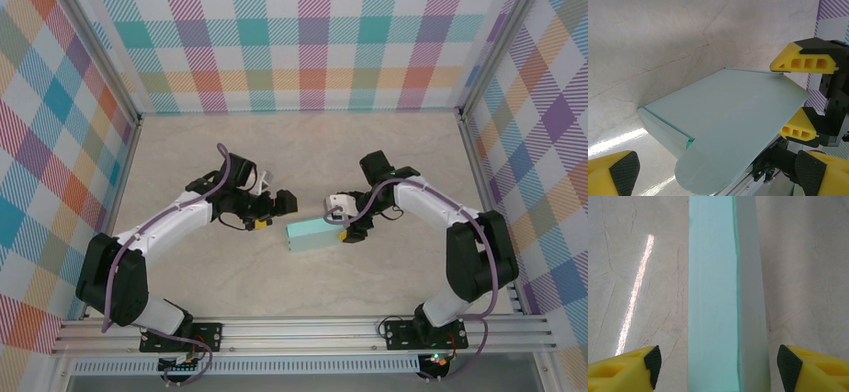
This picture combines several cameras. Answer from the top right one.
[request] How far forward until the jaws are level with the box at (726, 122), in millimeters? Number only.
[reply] 43
